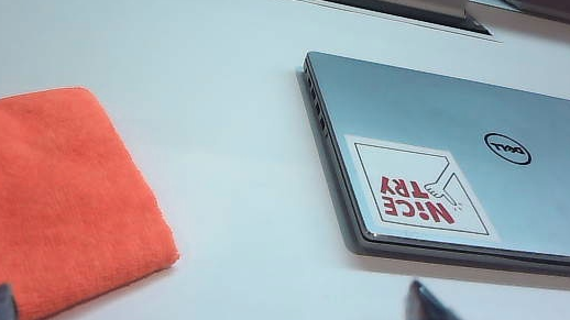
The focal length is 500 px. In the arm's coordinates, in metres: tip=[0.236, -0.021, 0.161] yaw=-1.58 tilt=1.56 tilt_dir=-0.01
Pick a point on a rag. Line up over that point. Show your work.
Rag: pixel (11, 200)
Where the gripper would land: below the picture
Error right in the picture ≈ -0.096 m
Error up in the picture ≈ 0.137 m
Picture right, in the arm's axes = (cos(yaw), sin(yaw)) = (cos(-1.58), sin(-1.58)) = (-0.009, -1.000)
Picture up, in the arm's axes = (-sin(yaw), cos(yaw)) = (1.000, -0.009)
Move = error right × picture right + error up × picture up = -0.096 × (-0.009, -1.000) + 0.137 × (1.000, -0.009) = (0.138, 0.095) m
Goal = tip + move = (0.236, -0.021) + (0.138, 0.095) = (0.374, 0.074) m
Length of the move = √(0.138² + 0.095²) = 0.168 m
Lined up before moving (within 0.02 m)? 0.168 ≥ 0.02, so no
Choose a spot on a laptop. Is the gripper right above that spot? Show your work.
Laptop: pixel (469, 168)
Where the gripper would land: below the picture
Error right in the picture ≈ 0.200 m
Error up in the picture ≈ 0.249 m
Picture right, in the arm's axes = (cos(yaw), sin(yaw)) = (cos(-1.58), sin(-1.58)) = (-0.009, -1.000)
Picture up, in the arm's axes = (-sin(yaw), cos(yaw)) = (1.000, -0.009)
Move = error right × picture right + error up × picture up = 0.200 × (-0.009, -1.000) + 0.249 × (1.000, -0.009) = (0.247, -0.202) m
Goal = tip + move = (0.236, -0.021) + (0.247, -0.202) = (0.483, -0.223) m
Length of the move = √(0.247² + (-0.202)²) = 0.319 m
Lined up (within 0.02 m)? 0.319 ≥ 0.02, so no
